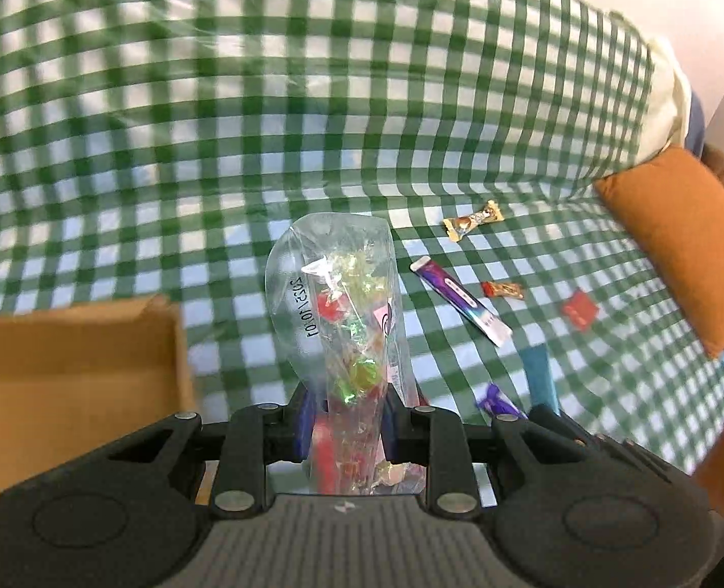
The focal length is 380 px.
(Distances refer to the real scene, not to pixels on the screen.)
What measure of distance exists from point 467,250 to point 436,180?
14.5cm

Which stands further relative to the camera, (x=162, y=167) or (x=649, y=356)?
(x=649, y=356)

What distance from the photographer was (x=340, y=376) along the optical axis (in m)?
0.131

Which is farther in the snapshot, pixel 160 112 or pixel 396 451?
pixel 160 112

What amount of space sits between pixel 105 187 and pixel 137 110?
12.0 centimetres

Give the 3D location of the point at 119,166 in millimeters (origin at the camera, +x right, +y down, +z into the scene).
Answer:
(-327, -175, 416)

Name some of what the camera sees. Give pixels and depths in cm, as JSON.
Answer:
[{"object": "green checked sofa", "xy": [307, 127], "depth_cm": 49.4}, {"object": "cardboard box", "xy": [68, 361], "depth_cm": 27.6}]

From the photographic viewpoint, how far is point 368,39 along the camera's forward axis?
43.8 centimetres

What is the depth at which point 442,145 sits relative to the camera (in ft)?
1.925

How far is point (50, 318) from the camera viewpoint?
22.8 centimetres

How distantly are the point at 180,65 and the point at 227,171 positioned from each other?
0.169 metres

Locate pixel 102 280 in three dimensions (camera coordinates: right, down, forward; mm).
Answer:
(-329, -19, 401)

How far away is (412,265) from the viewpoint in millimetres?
520

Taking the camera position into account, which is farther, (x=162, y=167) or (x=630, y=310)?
(x=630, y=310)

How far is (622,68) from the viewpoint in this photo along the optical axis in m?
0.587

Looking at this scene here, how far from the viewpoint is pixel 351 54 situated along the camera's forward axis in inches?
17.54

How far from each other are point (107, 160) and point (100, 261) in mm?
139

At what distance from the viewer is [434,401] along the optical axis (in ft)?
1.338
